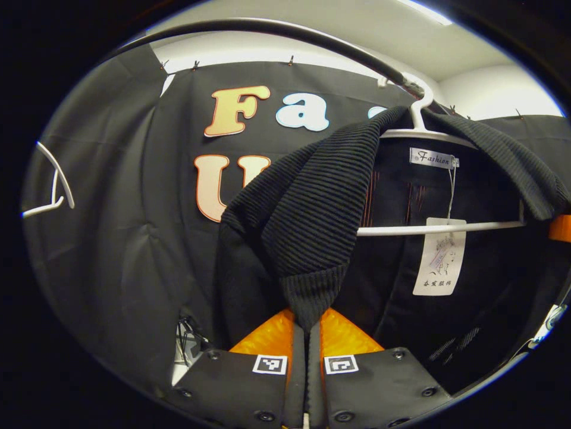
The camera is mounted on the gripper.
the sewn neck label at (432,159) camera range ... 12 centimeters.
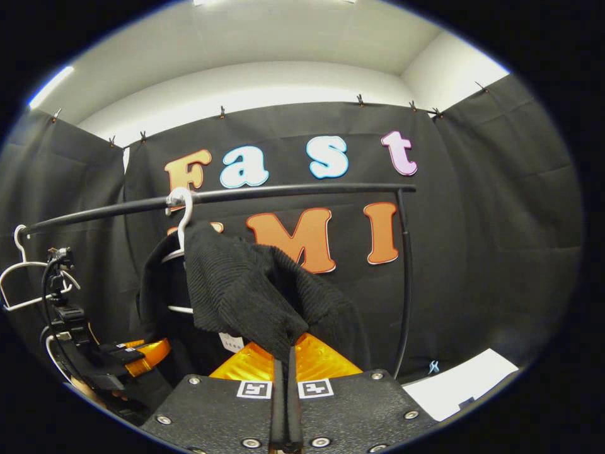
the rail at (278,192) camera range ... 31 centimeters.
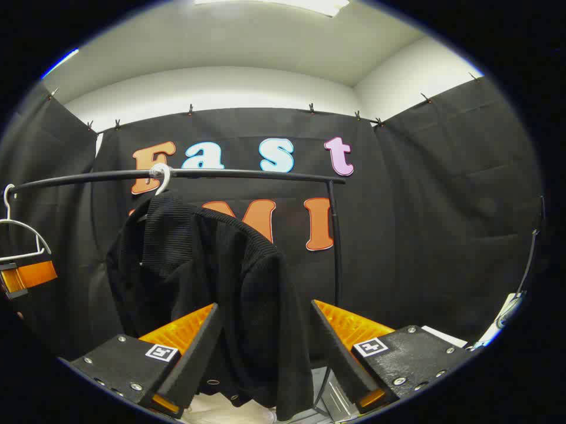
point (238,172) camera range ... 37 centimeters.
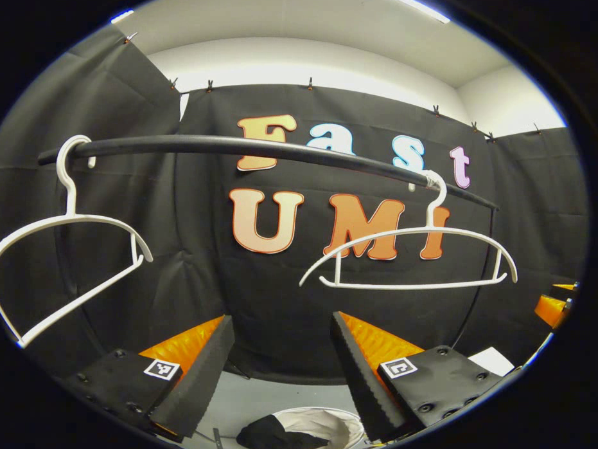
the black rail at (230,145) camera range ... 16 centimeters.
